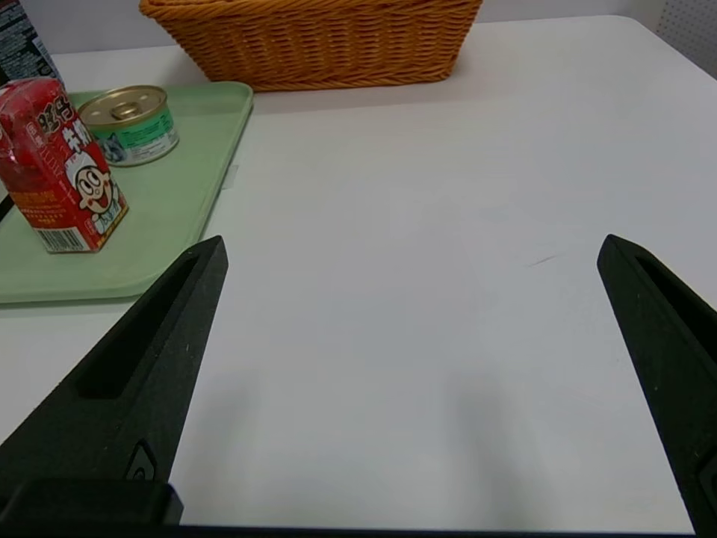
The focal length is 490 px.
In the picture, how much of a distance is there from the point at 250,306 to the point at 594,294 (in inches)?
6.67

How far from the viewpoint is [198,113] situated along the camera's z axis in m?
0.429

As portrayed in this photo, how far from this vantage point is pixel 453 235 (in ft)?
0.908

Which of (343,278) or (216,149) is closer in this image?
(343,278)

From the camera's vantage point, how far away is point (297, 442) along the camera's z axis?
187 millimetres

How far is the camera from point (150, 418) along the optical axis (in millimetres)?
83

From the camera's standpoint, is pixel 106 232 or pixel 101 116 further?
pixel 101 116

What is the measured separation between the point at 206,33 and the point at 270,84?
0.072 meters

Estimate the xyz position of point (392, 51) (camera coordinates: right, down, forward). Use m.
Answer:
(0.030, -0.189, 0.424)

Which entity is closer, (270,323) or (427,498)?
(427,498)

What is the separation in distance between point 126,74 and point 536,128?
431 millimetres

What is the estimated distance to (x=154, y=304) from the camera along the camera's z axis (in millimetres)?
99

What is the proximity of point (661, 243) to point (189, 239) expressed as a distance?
0.866ft

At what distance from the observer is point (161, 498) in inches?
2.44

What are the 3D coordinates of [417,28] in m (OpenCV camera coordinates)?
(0.048, -0.199, 0.402)

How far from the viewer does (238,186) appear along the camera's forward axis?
33.2 centimetres

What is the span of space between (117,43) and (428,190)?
49.0 cm

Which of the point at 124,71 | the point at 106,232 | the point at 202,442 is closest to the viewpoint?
the point at 202,442

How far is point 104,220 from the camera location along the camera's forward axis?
29.3 centimetres

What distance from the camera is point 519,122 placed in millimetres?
384

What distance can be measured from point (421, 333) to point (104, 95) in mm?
308

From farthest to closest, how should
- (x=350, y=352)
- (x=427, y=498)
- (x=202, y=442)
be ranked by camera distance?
(x=350, y=352) → (x=202, y=442) → (x=427, y=498)

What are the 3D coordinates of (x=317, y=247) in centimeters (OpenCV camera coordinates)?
(-2.3, -1.2, 27.6)
